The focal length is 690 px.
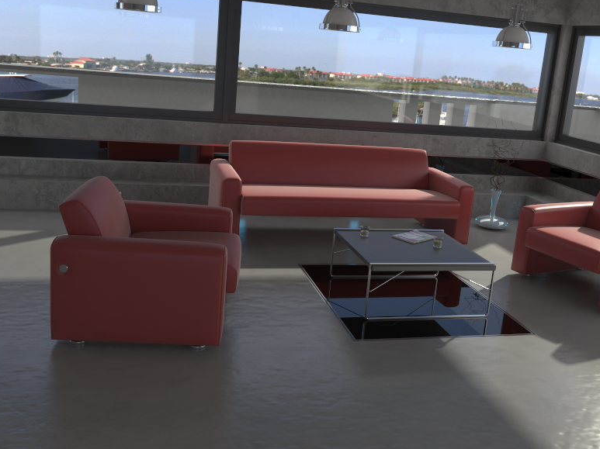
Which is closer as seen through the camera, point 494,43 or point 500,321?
point 500,321

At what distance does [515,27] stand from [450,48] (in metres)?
1.81

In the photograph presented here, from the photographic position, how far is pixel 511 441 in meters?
3.60

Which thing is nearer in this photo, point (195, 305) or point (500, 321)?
point (195, 305)

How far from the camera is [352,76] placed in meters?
8.20

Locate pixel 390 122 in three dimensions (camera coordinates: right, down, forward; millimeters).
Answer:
(1120, -1254, 8412)

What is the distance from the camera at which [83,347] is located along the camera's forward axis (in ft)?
14.1

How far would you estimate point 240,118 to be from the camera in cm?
797

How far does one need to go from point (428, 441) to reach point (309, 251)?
3.23 meters

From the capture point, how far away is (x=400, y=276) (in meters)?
6.08

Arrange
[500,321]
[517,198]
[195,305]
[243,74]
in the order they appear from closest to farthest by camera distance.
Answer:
1. [195,305]
2. [500,321]
3. [243,74]
4. [517,198]

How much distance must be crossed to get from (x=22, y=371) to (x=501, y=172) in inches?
228

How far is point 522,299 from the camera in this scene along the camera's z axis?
574cm

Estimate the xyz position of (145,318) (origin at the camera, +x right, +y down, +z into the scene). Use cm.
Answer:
(-94, 57, 426)

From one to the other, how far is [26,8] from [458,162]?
529cm

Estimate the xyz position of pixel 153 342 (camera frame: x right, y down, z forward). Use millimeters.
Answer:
(-904, 727, 4316)

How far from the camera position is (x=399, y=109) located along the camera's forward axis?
845 centimetres

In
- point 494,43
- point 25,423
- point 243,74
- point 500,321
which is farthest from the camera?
point 243,74

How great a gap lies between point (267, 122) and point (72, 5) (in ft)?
7.97

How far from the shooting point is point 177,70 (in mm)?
7715

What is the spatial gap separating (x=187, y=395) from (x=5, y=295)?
6.32 ft

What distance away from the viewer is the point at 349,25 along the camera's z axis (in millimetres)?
6152

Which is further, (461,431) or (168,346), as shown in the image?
(168,346)
